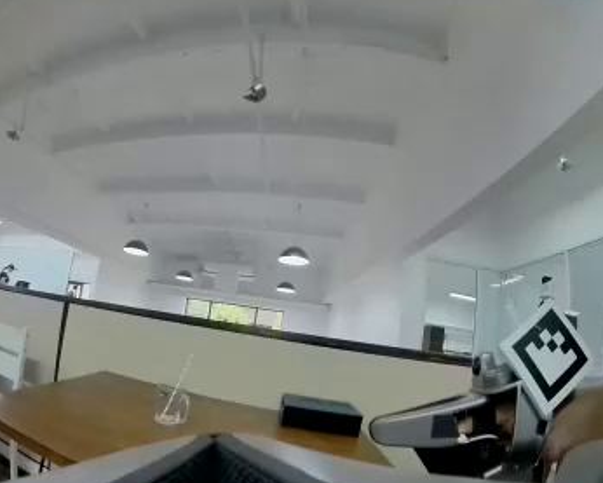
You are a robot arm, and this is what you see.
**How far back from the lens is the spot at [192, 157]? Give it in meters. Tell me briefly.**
The depth of the spot at [192, 157] is 3.959 meters.

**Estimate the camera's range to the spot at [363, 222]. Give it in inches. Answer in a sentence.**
The camera is separated from the spot at [363, 222] by 199.5 inches.

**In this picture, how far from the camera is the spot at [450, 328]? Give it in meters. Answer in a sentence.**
The spot at [450, 328] appears at a camera distance of 3.821 meters.

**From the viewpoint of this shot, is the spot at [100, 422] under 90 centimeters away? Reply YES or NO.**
YES

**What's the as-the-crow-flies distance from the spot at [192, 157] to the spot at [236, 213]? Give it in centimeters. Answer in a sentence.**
A straight line from the spot at [192, 157] to the spot at [236, 213] would be 153.4 centimeters long.

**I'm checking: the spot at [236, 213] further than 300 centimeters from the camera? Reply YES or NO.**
YES

